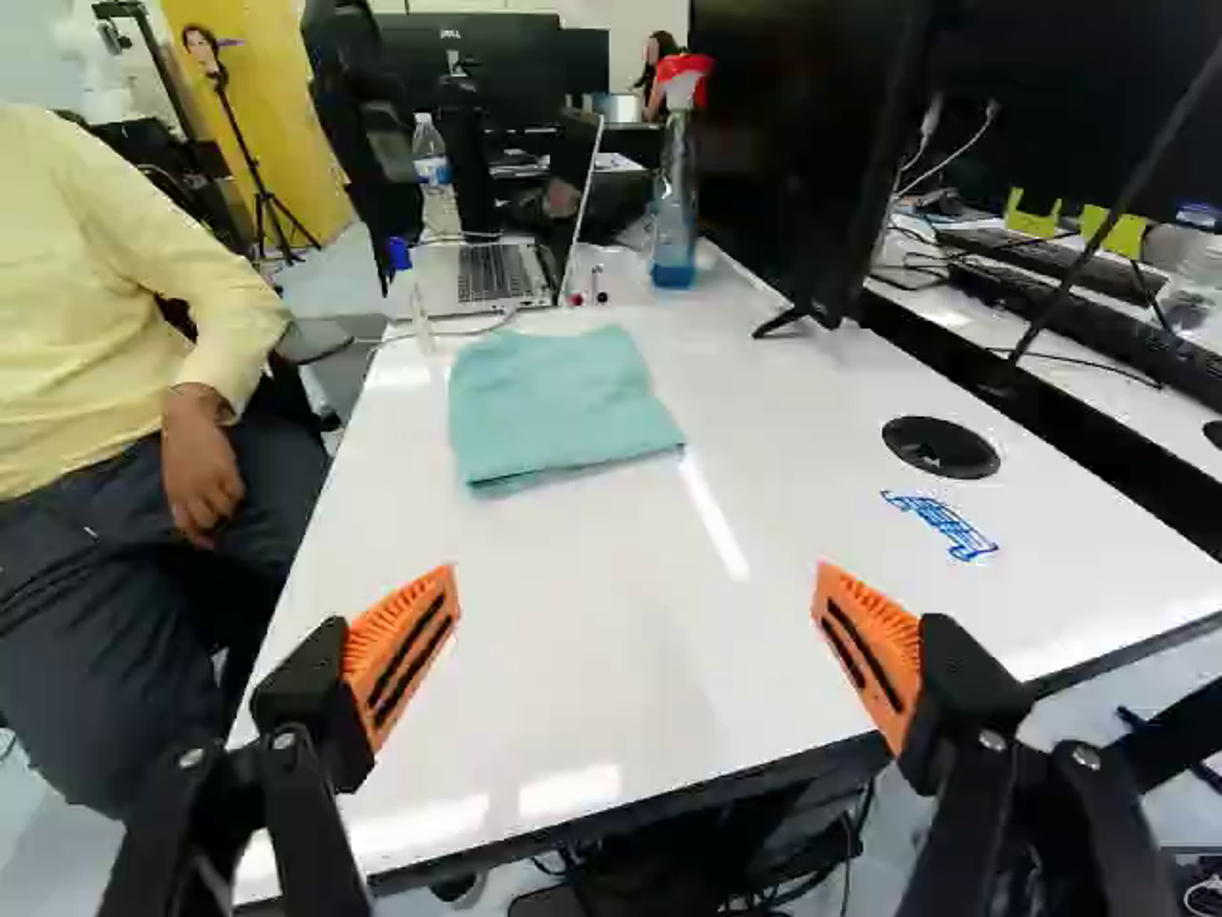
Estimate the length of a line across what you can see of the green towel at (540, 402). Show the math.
Actual size ≈ 19.3 cm
Edge pixels: (449, 427), (648, 373)
Size in the image = √((648 − 449)² + (427 − 373)²) = 206 px
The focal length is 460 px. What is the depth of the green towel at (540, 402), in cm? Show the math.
Distance = focal length × actual size ÷ size in the image = 460 × 19.3 ÷ 206 = 43.1 cm
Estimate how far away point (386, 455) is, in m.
0.367
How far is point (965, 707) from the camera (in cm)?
10.1
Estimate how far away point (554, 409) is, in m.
0.405
